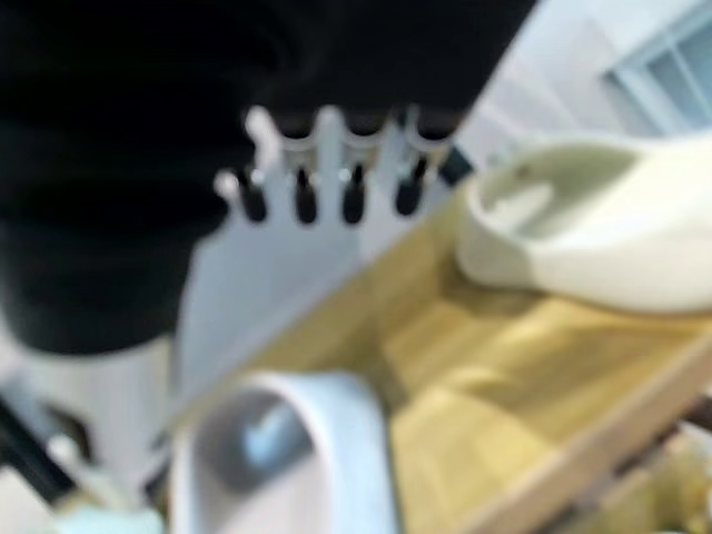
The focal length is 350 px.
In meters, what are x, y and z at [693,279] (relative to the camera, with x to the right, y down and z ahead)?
(0.143, -0.002, 0.141)

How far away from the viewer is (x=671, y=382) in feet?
0.453

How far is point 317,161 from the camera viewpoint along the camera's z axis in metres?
0.134

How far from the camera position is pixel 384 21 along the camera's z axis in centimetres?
7.8

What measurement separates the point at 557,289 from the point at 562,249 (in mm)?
25

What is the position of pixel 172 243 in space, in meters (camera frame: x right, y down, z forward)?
(-0.034, -0.008, 0.072)

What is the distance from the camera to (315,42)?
78mm

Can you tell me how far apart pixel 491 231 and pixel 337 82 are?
0.548ft

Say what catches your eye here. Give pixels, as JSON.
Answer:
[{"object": "cream slipper", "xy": [579, 223]}]

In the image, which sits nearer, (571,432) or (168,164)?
(168,164)

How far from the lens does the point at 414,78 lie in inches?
2.91

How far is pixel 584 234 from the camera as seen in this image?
196 mm

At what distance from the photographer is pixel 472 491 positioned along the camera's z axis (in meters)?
0.147

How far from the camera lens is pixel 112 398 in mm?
137

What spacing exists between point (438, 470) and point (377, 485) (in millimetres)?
29

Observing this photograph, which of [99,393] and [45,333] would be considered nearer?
[45,333]

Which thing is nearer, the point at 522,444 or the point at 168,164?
the point at 168,164
